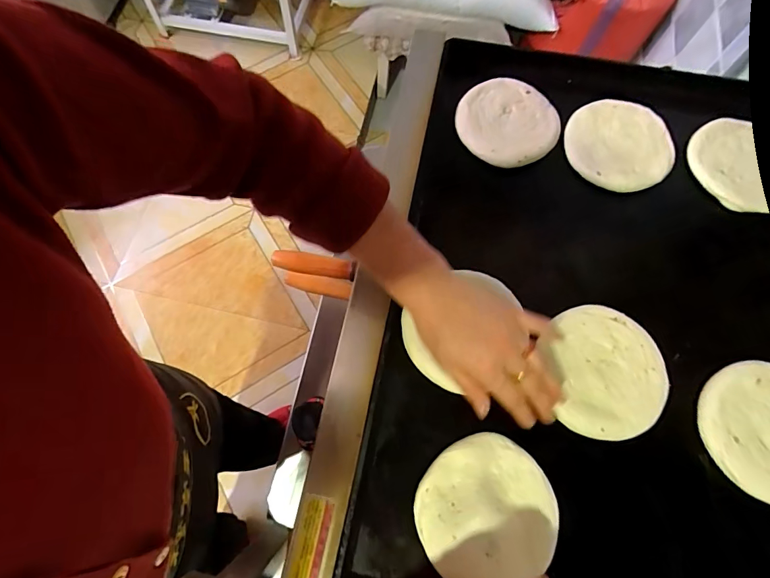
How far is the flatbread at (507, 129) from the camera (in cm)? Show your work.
Edges: (454, 124), (561, 125)
Actual size ≈ 13.5 cm
Size in the image = sqrt((561 - 454)^2 + (125 - 124)^2) = 107 px
Focal length ≈ 420 px
Depth = focal length * actual size / size in the image = 420 * 13.5 / 107 = 53.0 cm
